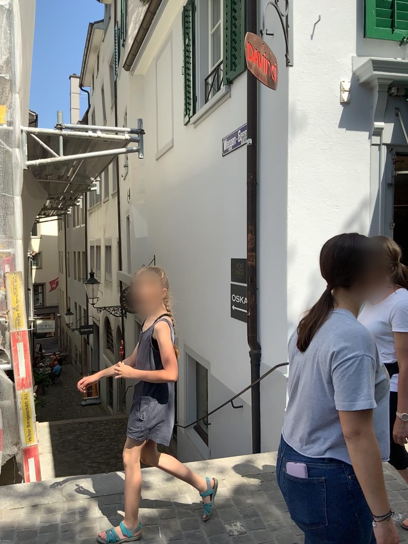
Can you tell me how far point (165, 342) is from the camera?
91.6 inches

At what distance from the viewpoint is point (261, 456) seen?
327cm

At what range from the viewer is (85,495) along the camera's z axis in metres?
2.76

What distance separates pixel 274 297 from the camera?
169 inches

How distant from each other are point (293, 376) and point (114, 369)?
124 cm

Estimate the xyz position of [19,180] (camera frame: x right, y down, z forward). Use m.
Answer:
(-1.56, -0.75, 3.81)

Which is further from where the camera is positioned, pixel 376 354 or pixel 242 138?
pixel 242 138

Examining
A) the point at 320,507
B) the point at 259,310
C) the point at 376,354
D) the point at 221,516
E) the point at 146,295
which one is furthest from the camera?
the point at 259,310

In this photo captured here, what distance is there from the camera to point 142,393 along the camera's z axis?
91.9 inches

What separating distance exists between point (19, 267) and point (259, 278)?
2.20 meters

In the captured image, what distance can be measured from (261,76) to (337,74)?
0.69 metres

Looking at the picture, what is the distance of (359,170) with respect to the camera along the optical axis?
13.6 feet

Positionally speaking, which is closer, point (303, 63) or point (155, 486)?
point (155, 486)

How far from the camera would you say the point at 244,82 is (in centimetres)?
485

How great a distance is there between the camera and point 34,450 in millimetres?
3914

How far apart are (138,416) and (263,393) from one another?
2.38m

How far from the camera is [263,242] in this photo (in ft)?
14.4

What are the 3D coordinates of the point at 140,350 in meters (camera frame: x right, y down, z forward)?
(-0.33, 0.42, 2.36)

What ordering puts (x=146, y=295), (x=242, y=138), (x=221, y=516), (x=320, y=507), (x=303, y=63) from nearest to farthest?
(x=320, y=507), (x=146, y=295), (x=221, y=516), (x=303, y=63), (x=242, y=138)

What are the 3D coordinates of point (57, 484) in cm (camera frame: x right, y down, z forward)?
(-93, 135, 286)

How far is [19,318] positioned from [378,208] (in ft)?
10.9

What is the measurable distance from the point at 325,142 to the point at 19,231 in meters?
2.79

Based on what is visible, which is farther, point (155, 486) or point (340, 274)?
point (155, 486)
